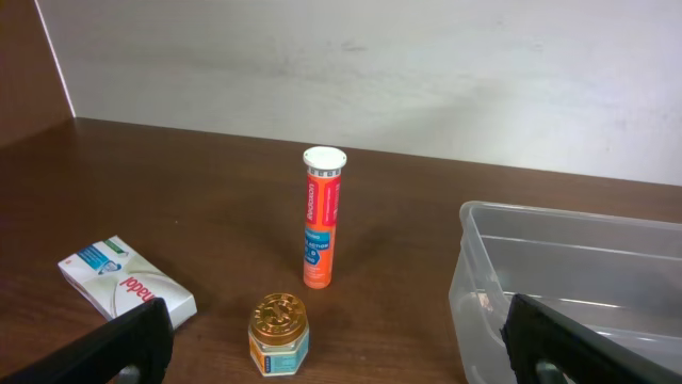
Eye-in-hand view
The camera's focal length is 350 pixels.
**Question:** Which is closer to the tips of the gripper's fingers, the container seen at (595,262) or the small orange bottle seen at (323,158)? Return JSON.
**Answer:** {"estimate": "small orange bottle"}

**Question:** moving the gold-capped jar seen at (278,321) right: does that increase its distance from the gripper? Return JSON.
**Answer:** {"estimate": false}

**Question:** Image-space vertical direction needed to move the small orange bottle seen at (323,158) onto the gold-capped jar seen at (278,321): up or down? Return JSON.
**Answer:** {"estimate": "down"}

